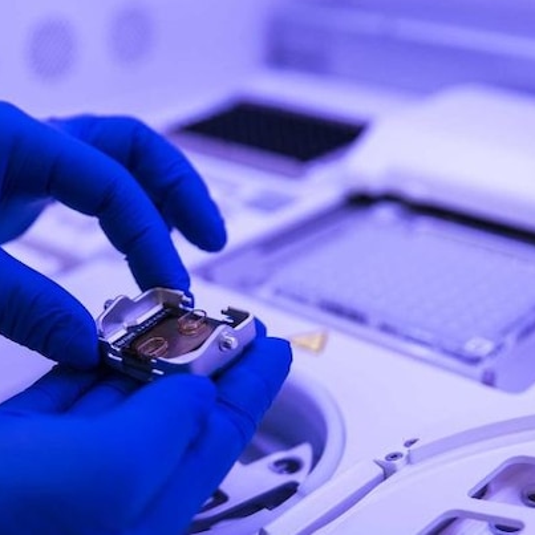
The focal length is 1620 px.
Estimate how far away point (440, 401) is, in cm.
69.0
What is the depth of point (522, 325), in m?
0.745
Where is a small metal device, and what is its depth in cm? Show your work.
Position in the image: (170, 335)
Opposite edges: (97, 332), (254, 337)
Size in the image = sqrt((254 - 97)^2 + (337 - 332)^2) = 157 px
Actual size ≈ 6.1 cm
Depth = focal length * actual size / size in the image = 1620 * 6.1 / 157 = 62.9 cm
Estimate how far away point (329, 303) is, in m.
0.772
